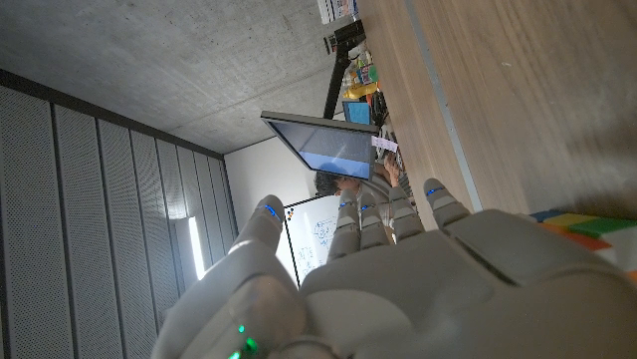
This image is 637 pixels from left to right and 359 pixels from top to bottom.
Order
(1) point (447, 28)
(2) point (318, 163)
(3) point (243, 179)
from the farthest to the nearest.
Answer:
(3) point (243, 179)
(2) point (318, 163)
(1) point (447, 28)

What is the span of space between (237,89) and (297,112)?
2.123ft

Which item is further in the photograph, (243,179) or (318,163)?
(243,179)

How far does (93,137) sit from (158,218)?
58.3cm

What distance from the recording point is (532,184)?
15.5cm

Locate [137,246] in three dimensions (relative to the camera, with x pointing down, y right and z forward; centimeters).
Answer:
(32.6, -115.0, 139.6)

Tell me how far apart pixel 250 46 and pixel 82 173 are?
1.136 meters

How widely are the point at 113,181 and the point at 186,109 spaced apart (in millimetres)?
641

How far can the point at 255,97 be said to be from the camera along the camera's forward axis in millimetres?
1709

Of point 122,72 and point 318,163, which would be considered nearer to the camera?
point 318,163

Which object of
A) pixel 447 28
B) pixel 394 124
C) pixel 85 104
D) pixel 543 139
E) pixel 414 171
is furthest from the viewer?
pixel 85 104

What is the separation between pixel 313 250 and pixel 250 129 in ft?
4.037

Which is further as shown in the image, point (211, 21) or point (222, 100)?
point (222, 100)

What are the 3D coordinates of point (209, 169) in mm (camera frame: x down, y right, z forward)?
(-203, -1129, 2262)

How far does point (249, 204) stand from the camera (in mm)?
2459

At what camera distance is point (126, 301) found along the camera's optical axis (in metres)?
1.253

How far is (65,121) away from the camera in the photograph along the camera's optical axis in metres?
1.208

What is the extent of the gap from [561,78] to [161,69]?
1.637m

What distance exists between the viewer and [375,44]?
484mm

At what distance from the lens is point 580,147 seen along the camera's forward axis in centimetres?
11.7

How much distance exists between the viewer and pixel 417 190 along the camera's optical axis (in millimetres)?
458

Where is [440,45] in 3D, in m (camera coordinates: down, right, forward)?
(-0.138, 0.125, 0.229)

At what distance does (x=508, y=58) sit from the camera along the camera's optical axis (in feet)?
0.487
